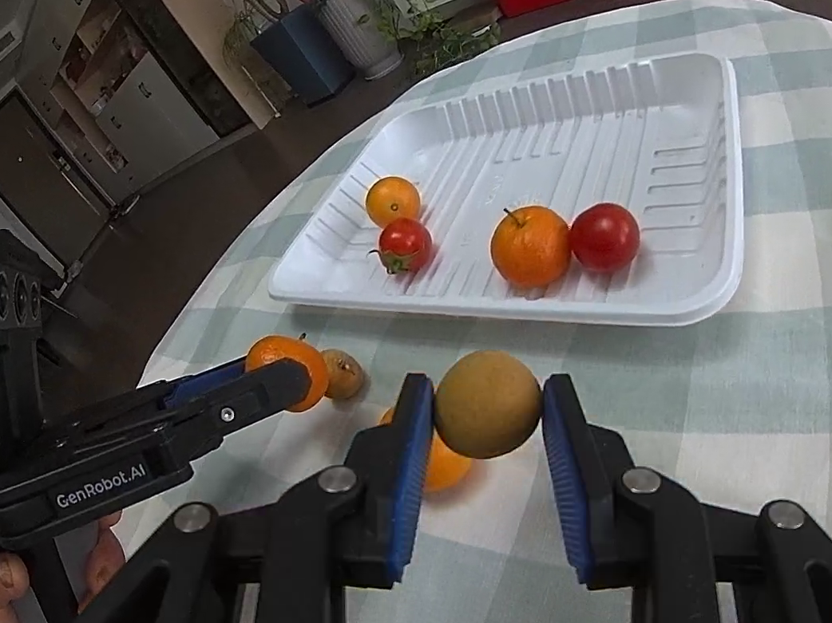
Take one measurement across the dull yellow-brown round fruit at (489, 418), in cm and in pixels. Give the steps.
Physical size ~ 2.7 cm
Opposite edges: (489, 350), (489, 459)
Size in the image = 459 - 350 = 109 px
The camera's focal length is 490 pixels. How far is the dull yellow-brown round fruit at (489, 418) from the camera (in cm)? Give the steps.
Depth = focal length * physical size / size in the image = 490 * 2.7 / 109 = 12.1 cm
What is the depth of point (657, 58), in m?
0.27
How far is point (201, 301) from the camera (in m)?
0.44
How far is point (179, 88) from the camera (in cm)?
283.7
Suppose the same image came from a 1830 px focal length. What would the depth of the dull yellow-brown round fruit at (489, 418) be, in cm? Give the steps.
Depth = focal length * physical size / size in the image = 1830 * 2.7 / 109 = 45.3 cm
